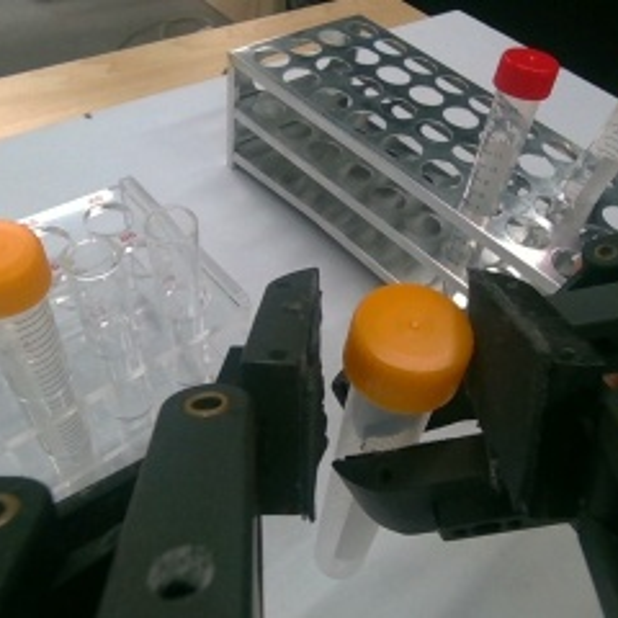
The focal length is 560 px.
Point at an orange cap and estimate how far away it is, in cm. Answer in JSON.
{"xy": [410, 333], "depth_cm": 8.8}
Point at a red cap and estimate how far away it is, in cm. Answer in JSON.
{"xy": [529, 68], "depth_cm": 19.3}
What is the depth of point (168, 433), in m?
0.068
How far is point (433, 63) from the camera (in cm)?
31.9
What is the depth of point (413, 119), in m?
0.276
